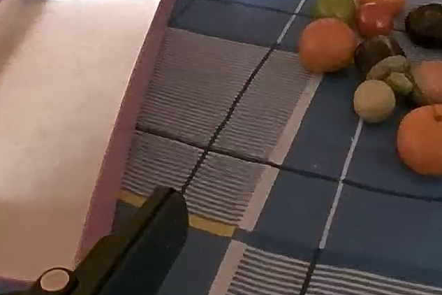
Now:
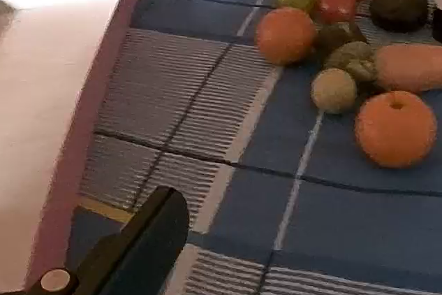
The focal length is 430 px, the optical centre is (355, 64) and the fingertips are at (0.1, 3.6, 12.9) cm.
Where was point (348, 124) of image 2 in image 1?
[388, 133]
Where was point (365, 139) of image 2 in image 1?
[405, 148]
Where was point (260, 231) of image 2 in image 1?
[305, 230]
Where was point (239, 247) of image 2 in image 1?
[284, 244]
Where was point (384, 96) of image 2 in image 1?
[424, 109]
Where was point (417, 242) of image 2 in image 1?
out of view
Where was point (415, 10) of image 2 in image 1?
out of view
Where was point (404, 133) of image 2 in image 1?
out of view
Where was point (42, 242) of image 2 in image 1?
[89, 233]
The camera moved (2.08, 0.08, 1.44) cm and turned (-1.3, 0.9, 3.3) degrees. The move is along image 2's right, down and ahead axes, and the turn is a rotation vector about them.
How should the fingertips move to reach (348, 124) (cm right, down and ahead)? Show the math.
Same point in image 1: (388, 133)
Lens distortion: small
Corrected for the turn = (388, 133) rotated by (1.3, -0.9, -3.3) degrees = (385, 121)
Shift in x = 385 − 348 = 37 px
Pixels from centre = 385 − 355 = 30 px
Depth = (focal length × move right − pixels from centre × move ahead) / shift = (430 × 2.08 − 30 × 1.44) / 37 = (894.4 − 43.2) / 37 = 851.2 / 37 = 23.0 cm
Right of the camera = (x − centre x) × depth / focal length = (348 − 355) × 23.0 / 430 = -0.4 cm
Down from the camera = (y − centre y) × depth / focal length = (124 − 64) × 23.0 / 430 = 3.2 cm
Offset = (right, down, depth) − fingertips = (-0.4, 3.2, 23.0) − (0.1, 3.6, 12.9) = (-0.5, -0.4, 10.1) cm
Between the fingers? no
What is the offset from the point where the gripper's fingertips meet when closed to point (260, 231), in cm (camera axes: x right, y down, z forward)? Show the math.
Same point in image 1: (305, 230)
Lens distortion: too large to triangulate
Depth by eye ≈ 18.3 cm
Right of the camera ≈ -4.4 cm
Down from the camera ≈ 7.6 cm
Offset = (right, down, depth) − fingertips = (-4.4, 7.6, 18.3) − (0.1, 3.6, 12.9) = (-4.5, 4.0, 5.4) cm
Between the fingers? no
